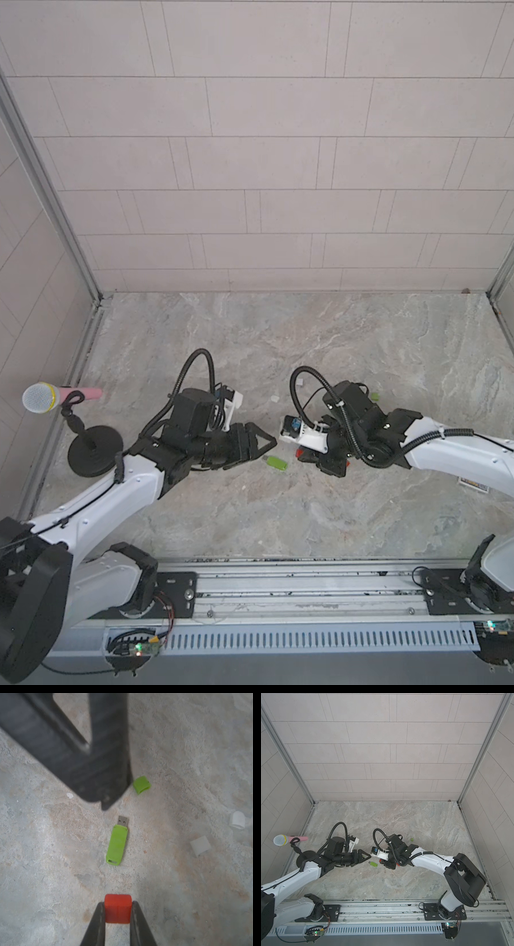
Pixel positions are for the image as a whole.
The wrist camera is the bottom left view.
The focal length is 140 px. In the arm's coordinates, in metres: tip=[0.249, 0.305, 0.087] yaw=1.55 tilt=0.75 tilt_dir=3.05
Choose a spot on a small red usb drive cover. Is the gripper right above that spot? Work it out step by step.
Small red usb drive cover: at (118, 908)
Going straight down, the gripper lands at: (117, 907)
Error right in the image ≈ -0.001 m
Error up in the image ≈ 0.002 m
Image right, in the arm's axes = (cos(yaw), sin(yaw)) = (cos(1.55), sin(1.55)) = (0.021, 1.000)
Image up, in the arm's axes = (-sin(yaw), cos(yaw)) = (-1.000, 0.021)
Move = error right · image right + error up · image up = -0.001 · (0.021, 1.000) + 0.002 · (-1.000, 0.021) = (-0.002, -0.001) m
New position = tip + move = (0.249, 0.305) + (-0.002, -0.001) = (0.247, 0.304) m
Distance to move = √((-0.002)² + (-0.001)²) = 0.002 m
Lined up (within 0.02 m)? 0.002 < 0.02, so yes
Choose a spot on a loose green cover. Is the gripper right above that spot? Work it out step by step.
Loose green cover: at (141, 785)
Going straight down, the gripper lands at: (117, 907)
Error right in the image ≈ 0.034 m
Error up in the image ≈ 0.124 m
Image right, in the arm's axes = (cos(yaw), sin(yaw)) = (cos(1.55), sin(1.55)) = (0.021, 1.000)
Image up, in the arm's axes = (-sin(yaw), cos(yaw)) = (-1.000, 0.021)
Move = error right · image right + error up · image up = 0.034 · (0.021, 1.000) + 0.124 · (-1.000, 0.021) = (-0.123, 0.037) m
New position = tip + move = (0.249, 0.305) + (-0.123, 0.037) = (0.126, 0.342) m
Distance to move = √((-0.123)² + 0.037²) = 0.128 m
Lined up (within 0.02 m)? 0.128 ≥ 0.02, so no
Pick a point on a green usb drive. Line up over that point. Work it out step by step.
Green usb drive: at (118, 844)
Going straight down, the gripper lands at: (117, 907)
Error right in the image ≈ 0.004 m
Error up in the image ≈ 0.050 m
Image right, in the arm's axes = (cos(yaw), sin(yaw)) = (cos(1.55), sin(1.55)) = (0.021, 1.000)
Image up, in the arm's axes = (-sin(yaw), cos(yaw)) = (-1.000, 0.021)
Move = error right · image right + error up · image up = 0.004 · (0.021, 1.000) + 0.050 · (-1.000, 0.021) = (-0.050, 0.005) m
New position = tip + move = (0.249, 0.305) + (-0.050, 0.005) = (0.199, 0.310) m
Distance to move = √((-0.050)² + 0.005²) = 0.050 m
Already lined up (within 0.02 m)? 0.050 ≥ 0.02, so no
